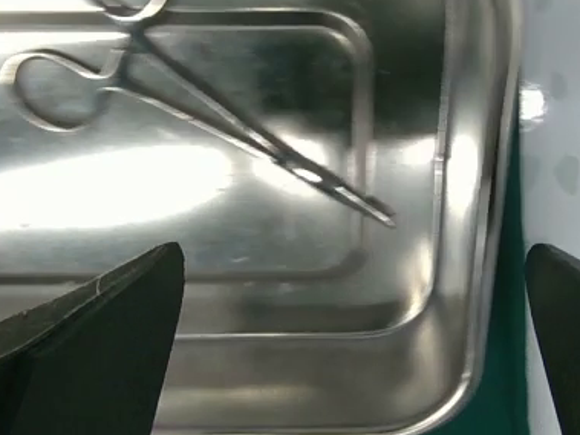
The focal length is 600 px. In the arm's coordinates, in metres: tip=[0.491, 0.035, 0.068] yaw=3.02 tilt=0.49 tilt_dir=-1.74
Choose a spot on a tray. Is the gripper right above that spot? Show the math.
Tray: pixel (352, 16)
Going straight down, the gripper lands at: (351, 176)
Gap right in the image ≈ 0.001 m
Gap up in the image ≈ 0.052 m
Image right, in the arm's axes = (cos(yaw), sin(yaw)) = (cos(3.02), sin(3.02)) = (-0.993, 0.121)
Image up, in the arm's axes = (-sin(yaw), cos(yaw)) = (-0.121, -0.993)
Move = gap right × image right + gap up × image up = 0.001 × (-0.993, 0.121) + 0.052 × (-0.121, -0.993) = (-0.007, -0.052) m
New position = tip + move = (0.491, 0.035) + (-0.007, -0.052) = (0.484, -0.017) m
Length of the move = √((-0.007)² + (-0.052)²) = 0.052 m
Lined up (within 0.02 m)? 0.052 ≥ 0.02, so no
